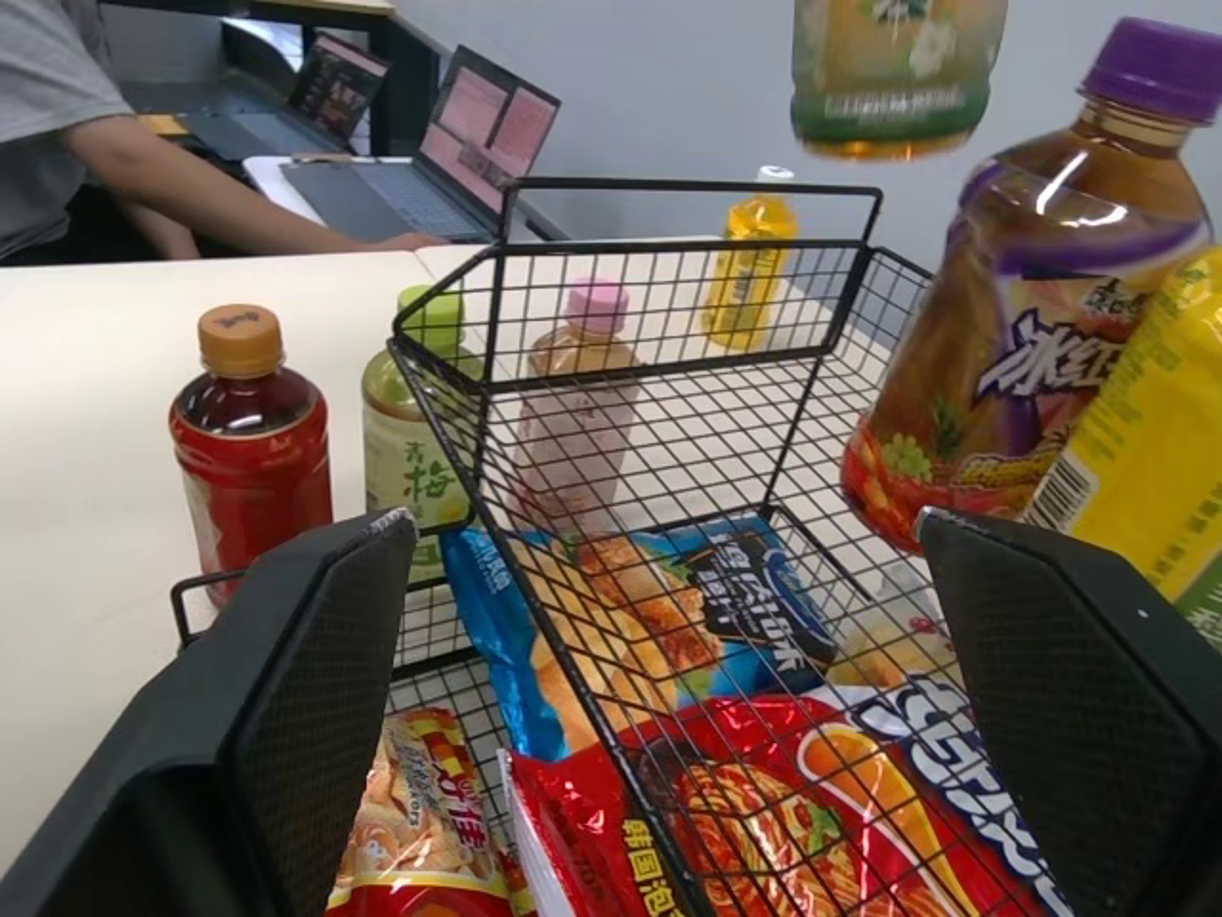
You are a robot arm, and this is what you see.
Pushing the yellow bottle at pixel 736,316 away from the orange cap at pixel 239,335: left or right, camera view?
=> Right
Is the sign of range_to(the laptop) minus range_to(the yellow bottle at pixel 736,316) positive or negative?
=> Positive
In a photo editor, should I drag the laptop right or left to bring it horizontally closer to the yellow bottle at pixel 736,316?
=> Right
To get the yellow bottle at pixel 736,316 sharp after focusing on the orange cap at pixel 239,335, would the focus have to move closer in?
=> No
